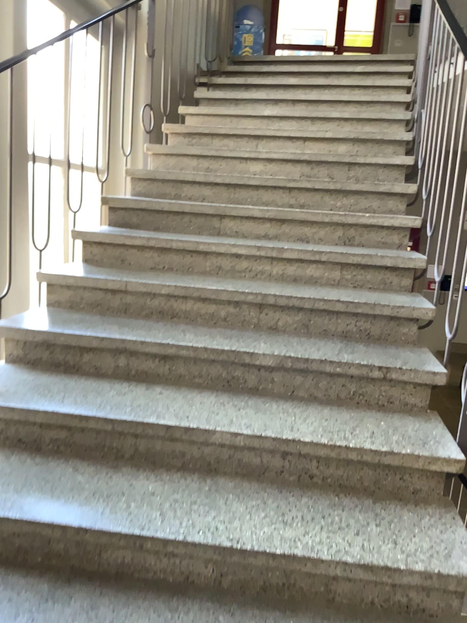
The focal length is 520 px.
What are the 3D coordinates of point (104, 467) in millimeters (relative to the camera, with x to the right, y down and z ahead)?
(-390, 495, 1587)

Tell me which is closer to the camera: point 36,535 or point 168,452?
point 36,535

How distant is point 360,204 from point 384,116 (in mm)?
1098

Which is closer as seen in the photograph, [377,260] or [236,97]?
[377,260]

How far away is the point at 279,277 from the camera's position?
91.6 inches

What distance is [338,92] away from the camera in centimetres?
386

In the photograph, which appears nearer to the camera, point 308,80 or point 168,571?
point 168,571

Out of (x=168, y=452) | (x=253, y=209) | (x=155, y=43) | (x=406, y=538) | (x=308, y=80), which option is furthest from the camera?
(x=308, y=80)

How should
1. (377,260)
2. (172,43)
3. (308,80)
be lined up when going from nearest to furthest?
(377,260) → (172,43) → (308,80)

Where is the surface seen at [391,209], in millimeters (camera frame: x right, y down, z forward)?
(811, -486, 2658)

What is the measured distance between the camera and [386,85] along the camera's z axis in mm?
3887

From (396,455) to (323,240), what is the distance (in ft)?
4.09

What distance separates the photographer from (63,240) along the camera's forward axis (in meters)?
3.21

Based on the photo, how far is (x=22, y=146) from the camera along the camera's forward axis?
7.17 ft

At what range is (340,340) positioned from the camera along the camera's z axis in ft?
6.57

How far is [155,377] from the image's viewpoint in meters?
1.89

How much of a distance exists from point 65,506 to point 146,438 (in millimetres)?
309

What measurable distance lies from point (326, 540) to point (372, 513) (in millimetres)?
189

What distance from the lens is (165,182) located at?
3.09 meters

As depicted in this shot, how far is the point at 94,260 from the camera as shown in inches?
97.0

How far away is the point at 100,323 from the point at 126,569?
989mm

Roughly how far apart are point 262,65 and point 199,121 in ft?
3.55

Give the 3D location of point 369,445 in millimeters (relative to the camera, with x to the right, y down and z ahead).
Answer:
(398, 408, 1512)
